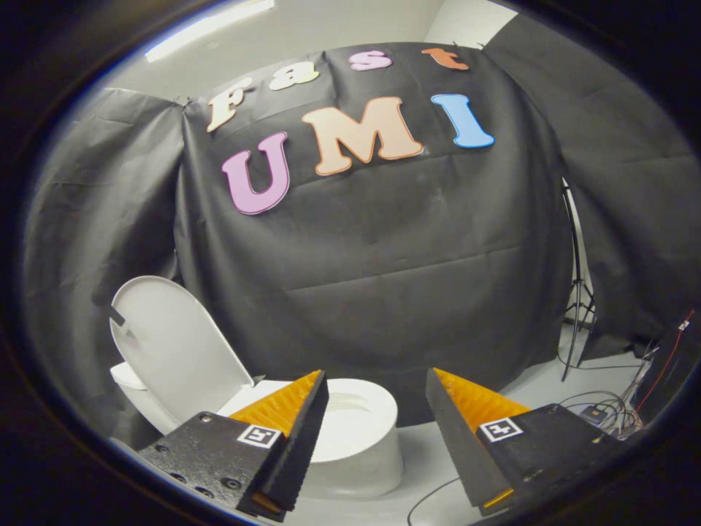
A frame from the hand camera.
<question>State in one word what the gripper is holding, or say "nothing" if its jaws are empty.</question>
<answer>Nothing</answer>
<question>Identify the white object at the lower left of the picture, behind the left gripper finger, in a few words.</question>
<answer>A toilet with its lid raised</answer>
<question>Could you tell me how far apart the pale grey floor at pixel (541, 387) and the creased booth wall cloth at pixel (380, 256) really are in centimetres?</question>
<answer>That's roughly 73.7 cm.</answer>
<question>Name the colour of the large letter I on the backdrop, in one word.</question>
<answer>Blue</answer>
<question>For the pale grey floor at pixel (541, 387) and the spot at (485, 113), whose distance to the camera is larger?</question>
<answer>That would be the spot at (485, 113).</answer>
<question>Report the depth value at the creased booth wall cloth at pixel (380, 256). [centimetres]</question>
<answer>Its depth is about 61.3 cm.</answer>
